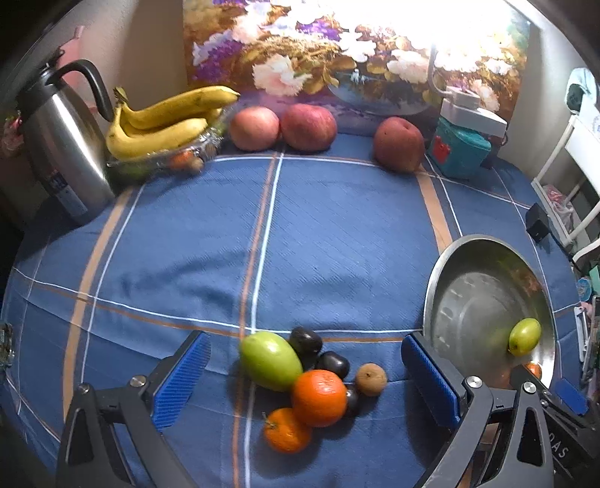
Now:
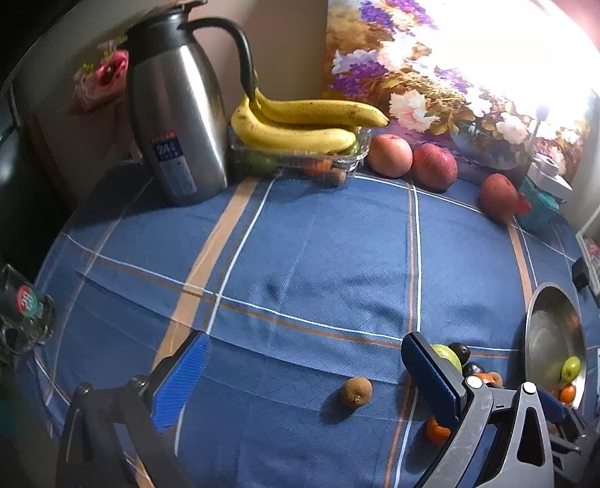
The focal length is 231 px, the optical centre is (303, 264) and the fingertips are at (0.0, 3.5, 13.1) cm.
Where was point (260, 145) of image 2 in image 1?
[125, 156]
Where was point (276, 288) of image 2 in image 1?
[128, 284]
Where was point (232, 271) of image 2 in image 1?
[104, 275]
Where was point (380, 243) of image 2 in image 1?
[223, 223]
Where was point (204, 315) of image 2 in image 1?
[87, 316]
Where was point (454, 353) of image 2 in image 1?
[286, 343]
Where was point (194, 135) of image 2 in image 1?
[75, 165]
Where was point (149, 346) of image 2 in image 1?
[61, 347]
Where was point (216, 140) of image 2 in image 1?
[95, 162]
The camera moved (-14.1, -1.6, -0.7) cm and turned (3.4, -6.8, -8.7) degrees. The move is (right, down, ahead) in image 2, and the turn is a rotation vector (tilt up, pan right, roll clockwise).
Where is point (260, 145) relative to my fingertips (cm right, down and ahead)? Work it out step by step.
Match in image 1: (125, 156)
Lens distortion: too large to triangulate
Depth ~ 26.6 cm
Right of the camera ~ -5.5 cm
Down from the camera ~ -15.3 cm
From the fingertips = (right, down, depth) - fingertips = (-5.5, -15.3, 26.6) - (0.0, 3.5, 13.1) = (-5.5, -18.8, 13.5) cm
Between the fingers? no
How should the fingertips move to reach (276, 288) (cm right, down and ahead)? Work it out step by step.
Match in image 1: (128, 284)
Lens distortion: too large to triangulate
Depth ~ 22.5 cm
Right of the camera = (x - centre x) * depth / focal length = (276 - 303) * 22.5 / 231 = -2.6 cm
Down from the camera = (y - centre y) * depth / focal length = (288 - 264) * 22.5 / 231 = 2.3 cm
From the fingertips = (right, down, depth) - fingertips = (-2.6, 2.3, 22.5) - (0.0, 3.5, 13.1) = (-2.6, -1.2, 9.4) cm
Between the fingers? no
